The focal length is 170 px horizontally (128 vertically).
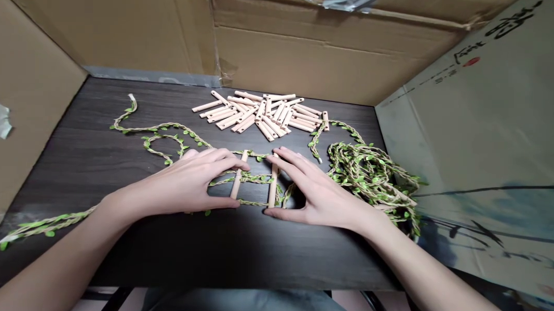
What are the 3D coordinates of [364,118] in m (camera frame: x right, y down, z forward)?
(0.190, -0.109, 0.383)

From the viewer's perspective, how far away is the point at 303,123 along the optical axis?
33.3 cm

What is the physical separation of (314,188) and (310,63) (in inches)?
10.89

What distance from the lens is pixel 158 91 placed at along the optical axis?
300mm

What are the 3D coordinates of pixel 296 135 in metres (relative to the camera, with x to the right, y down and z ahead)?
(0.037, -0.053, 0.326)

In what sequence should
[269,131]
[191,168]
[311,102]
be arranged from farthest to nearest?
[311,102]
[269,131]
[191,168]

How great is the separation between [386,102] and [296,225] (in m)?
0.367

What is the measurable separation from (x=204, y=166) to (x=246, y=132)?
0.453 feet

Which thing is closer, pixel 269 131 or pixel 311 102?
pixel 269 131

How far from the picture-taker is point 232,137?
30.1cm

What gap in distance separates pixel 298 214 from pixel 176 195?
0.516 feet

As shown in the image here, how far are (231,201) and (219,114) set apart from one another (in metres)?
0.203

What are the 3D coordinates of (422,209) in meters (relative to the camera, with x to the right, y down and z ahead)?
(0.221, 0.109, 0.292)

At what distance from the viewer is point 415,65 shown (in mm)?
295

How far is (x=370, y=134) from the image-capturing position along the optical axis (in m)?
0.368

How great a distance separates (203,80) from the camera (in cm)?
30.9

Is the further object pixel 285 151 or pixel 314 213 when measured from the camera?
pixel 285 151

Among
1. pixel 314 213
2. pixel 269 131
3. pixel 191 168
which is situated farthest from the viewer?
pixel 269 131

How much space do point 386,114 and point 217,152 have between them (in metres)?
0.357

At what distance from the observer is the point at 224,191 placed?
0.869ft

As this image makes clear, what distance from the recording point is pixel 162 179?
175 mm

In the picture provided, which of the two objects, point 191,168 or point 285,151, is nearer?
point 191,168

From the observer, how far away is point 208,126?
11.62 inches
